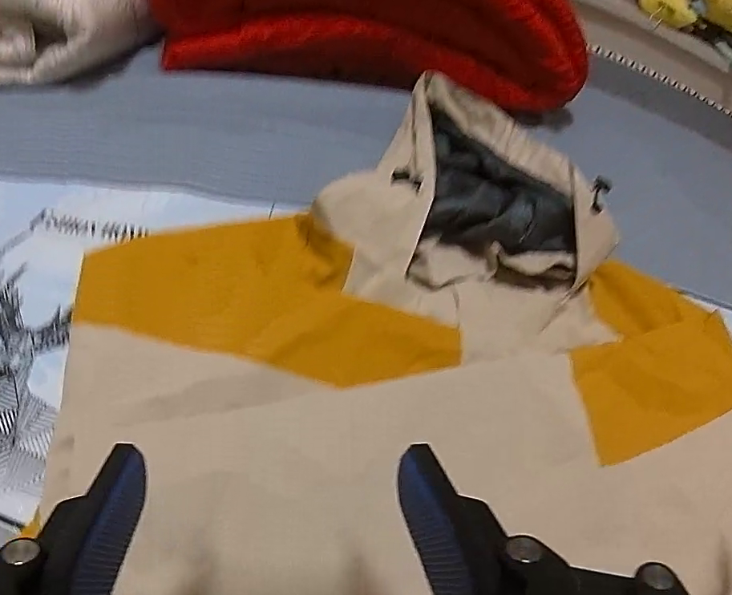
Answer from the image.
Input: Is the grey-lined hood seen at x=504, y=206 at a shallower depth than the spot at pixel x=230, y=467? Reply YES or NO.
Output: NO
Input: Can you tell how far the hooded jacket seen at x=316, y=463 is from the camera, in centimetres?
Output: About 27.2 centimetres
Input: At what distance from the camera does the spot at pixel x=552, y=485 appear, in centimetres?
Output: About 29.0 centimetres
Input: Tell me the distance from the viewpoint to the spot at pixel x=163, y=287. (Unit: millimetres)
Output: About 319 millimetres
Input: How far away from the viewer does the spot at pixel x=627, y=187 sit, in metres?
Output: About 0.580 metres
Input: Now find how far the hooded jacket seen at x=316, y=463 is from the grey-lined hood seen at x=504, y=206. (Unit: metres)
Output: About 0.253 metres
